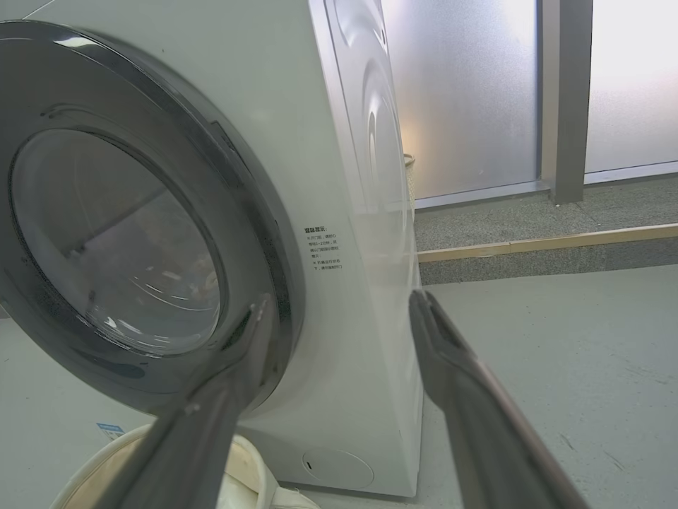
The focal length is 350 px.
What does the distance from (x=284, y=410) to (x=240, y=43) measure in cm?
44.0

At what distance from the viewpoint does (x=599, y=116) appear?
1081 millimetres

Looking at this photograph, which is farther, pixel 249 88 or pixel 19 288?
pixel 19 288

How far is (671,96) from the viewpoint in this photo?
3.324ft

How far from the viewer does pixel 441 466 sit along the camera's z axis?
58.3 centimetres

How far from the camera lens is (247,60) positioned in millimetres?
294

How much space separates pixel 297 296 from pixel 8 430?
1138 mm

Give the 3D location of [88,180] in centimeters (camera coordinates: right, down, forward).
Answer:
(-31.7, -9.3, 43.2)

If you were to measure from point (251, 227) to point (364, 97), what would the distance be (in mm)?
201

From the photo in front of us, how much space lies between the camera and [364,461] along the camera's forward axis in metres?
0.497

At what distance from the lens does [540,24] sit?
1014 mm

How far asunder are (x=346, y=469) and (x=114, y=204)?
49.6 cm

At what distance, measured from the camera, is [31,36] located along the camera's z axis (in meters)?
0.281

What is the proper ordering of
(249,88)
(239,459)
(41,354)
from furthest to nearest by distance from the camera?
(41,354)
(239,459)
(249,88)

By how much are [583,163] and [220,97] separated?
1.161 meters

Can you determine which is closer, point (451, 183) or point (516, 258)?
point (516, 258)

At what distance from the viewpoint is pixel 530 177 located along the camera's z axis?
1.236 m

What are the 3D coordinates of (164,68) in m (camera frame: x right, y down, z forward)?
(-0.157, -0.167, 0.305)

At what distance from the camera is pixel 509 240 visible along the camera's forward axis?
100.6 cm

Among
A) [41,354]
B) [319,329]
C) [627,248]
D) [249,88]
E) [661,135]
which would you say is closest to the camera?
[249,88]

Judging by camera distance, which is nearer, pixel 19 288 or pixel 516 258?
pixel 19 288

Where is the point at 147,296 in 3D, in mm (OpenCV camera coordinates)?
(-290, 64, 521)

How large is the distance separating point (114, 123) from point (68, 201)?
0.211 m
